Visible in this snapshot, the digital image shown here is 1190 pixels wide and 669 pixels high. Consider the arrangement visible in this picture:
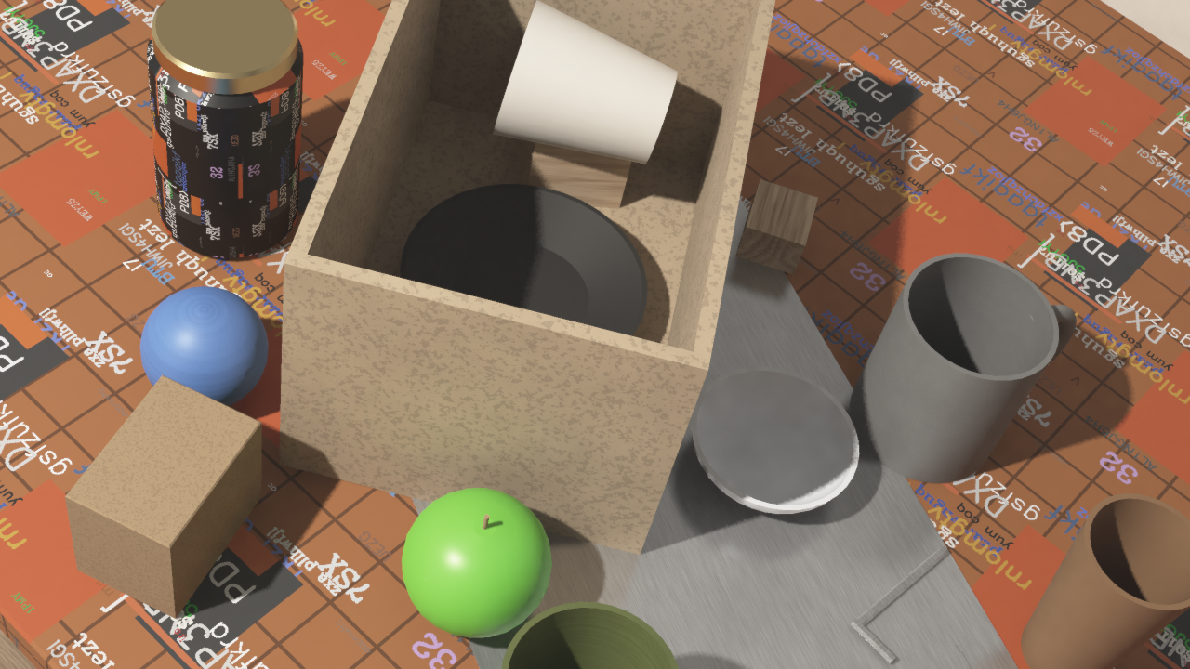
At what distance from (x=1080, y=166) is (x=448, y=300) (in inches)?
22.12

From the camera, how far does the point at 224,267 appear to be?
956 millimetres

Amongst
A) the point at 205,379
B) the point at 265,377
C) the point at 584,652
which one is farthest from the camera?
the point at 265,377

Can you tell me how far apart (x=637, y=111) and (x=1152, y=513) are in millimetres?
354

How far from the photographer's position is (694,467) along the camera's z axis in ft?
3.030

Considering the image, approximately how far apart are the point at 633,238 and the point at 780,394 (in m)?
0.145

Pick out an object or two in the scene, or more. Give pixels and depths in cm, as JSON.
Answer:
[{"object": "block", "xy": [776, 227], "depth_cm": 100.8}, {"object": "box", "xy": [166, 495], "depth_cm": 77.7}]

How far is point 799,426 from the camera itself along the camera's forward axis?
0.944 metres

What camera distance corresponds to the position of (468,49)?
1020 mm

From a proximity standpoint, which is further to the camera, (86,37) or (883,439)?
(86,37)

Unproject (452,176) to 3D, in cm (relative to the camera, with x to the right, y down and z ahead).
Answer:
(-8.9, -9.9, 102.4)

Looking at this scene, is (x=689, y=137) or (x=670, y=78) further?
(x=689, y=137)

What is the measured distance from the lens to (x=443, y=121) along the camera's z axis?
3.449ft

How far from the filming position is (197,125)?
868 millimetres

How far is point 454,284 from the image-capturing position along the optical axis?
96.1 centimetres

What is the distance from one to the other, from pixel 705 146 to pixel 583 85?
0.143 m

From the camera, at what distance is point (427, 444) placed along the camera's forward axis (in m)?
0.840

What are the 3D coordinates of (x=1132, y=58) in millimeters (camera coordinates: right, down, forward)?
(397, -204, 1211)
